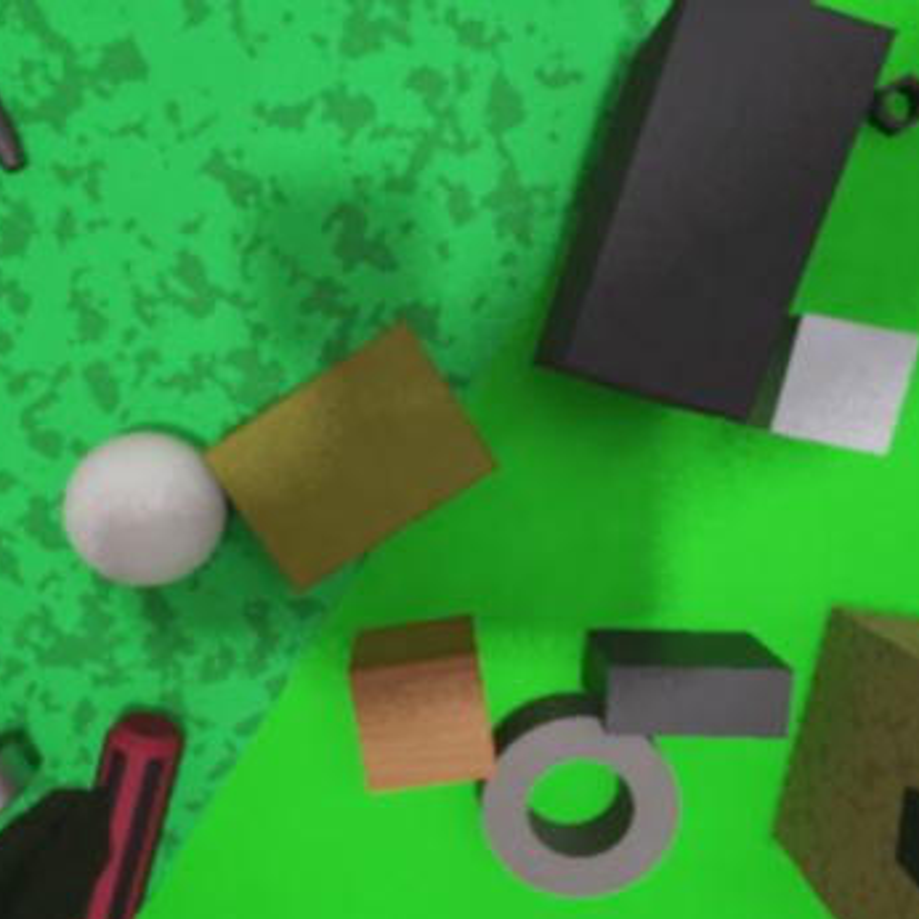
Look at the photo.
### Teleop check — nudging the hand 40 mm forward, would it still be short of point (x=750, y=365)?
Yep.

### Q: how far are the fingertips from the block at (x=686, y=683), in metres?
Around 0.123 m.

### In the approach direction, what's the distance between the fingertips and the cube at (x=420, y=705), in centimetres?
Around 10.0 cm.

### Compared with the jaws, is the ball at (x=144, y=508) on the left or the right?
Left.

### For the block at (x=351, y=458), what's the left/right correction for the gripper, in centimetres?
3.0 cm to the left.

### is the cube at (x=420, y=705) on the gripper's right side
Nope.

